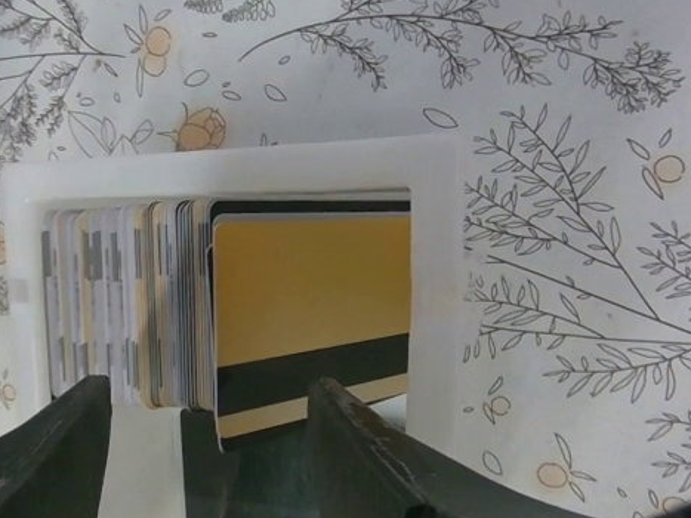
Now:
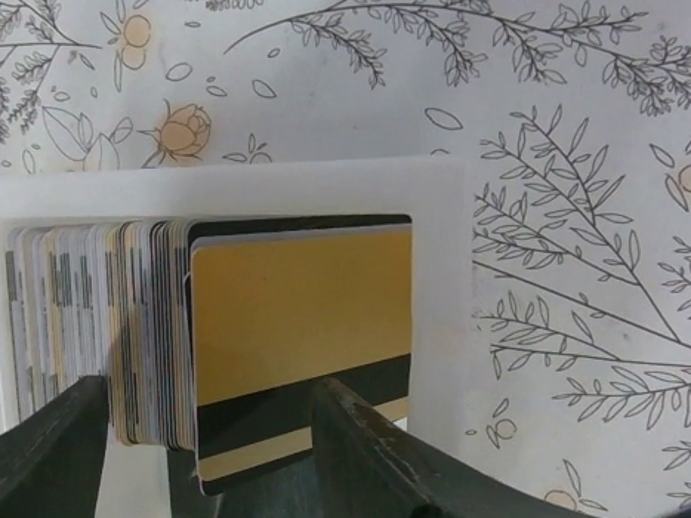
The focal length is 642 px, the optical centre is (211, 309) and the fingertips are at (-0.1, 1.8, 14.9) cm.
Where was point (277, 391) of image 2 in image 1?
[291, 358]
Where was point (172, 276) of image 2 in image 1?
[195, 249]
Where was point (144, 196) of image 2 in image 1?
[170, 176]
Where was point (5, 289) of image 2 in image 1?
[40, 266]
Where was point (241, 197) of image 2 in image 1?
[259, 177]
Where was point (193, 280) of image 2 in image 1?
[214, 252]
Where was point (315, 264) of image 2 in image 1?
[324, 242]
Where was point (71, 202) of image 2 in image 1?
[103, 183]
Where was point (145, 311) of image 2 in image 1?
[170, 282]
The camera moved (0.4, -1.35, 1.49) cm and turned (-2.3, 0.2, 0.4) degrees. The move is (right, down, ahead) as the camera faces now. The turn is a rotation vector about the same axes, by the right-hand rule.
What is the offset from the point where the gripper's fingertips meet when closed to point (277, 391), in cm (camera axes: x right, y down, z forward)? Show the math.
In image 1: (291, 358)
Lens distortion: small
With the camera's turn undone = (291, 358) rotated by (2.3, -0.2, -0.4) degrees = (289, 332)
Disparity in y = 332 - 391 = -59 px
Pixels from centre = 332 - 309 = 23 px
Depth = (focal length * move down - pixels from centre * move ahead) / disparity = (642 * (-1.35) - 23 * 1.49) / (-59) = (-866.7 - 34.27) / (-59) = -900.97 / (-59) = 15.3 cm
Right of the camera = (x - centre x) * depth / focal length = (277 - 211) * 15.3 / 642 = 1.6 cm
Down from the camera = (y - centre y) * depth / focal length = (391 - 309) * 15.3 / 642 = 2.0 cm
From the fingertips = (right, down, depth) - fingertips = (1.6, 2.0, 15.3) - (-0.1, 1.8, 14.9) = (1.7, 0.2, 0.4) cm
Between the fingers? yes
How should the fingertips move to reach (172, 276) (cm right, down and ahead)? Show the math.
In image 1: (195, 249)
Lens distortion: small
With the camera's turn undone = (195, 249) rotated by (2.3, -0.2, -0.4) degrees = (192, 223)
Disparity in y = 223 - 276 = -53 px
Pixels from centre = 223 - 309 = -86 px
Depth = (focal length * move down - pixels from centre * move ahead) / disparity = (642 * (-1.35) - (-86) * 1.49) / (-53) = (-866.7 - (-128.14)) / (-53) = -738.56 / (-53) = 13.9 cm
Right of the camera = (x - centre x) * depth / focal length = (172 - 211) * 13.9 / 642 = -0.8 cm
Down from the camera = (y - centre y) * depth / focal length = (276 - 309) * 13.9 / 642 = -0.7 cm
From the fingertips = (right, down, depth) - fingertips = (-0.8, -0.7, 13.9) - (-0.1, 1.8, 14.9) = (-0.7, -2.5, -1.0) cm
Between the fingers? no
